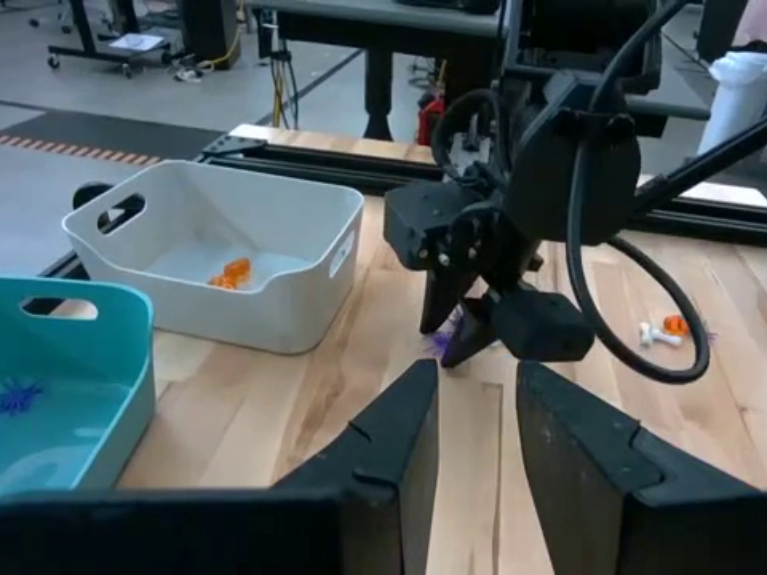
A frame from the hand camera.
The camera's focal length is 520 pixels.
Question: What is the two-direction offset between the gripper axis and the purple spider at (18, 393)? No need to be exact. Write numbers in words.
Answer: left twenty-eight centimetres, down twelve centimetres

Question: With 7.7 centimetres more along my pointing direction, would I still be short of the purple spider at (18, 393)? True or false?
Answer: true

